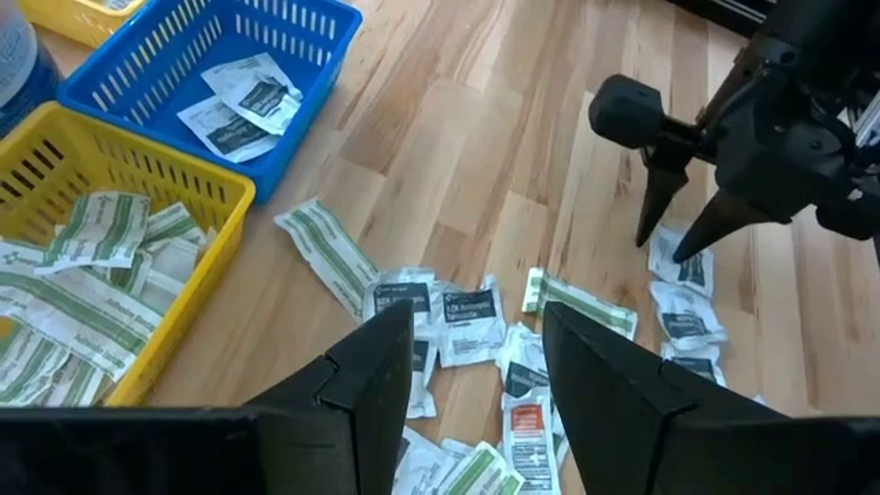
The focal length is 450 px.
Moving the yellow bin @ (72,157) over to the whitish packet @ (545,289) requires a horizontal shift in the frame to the right.
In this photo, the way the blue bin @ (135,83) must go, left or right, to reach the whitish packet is right.
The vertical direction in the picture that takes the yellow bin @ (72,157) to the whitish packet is down.
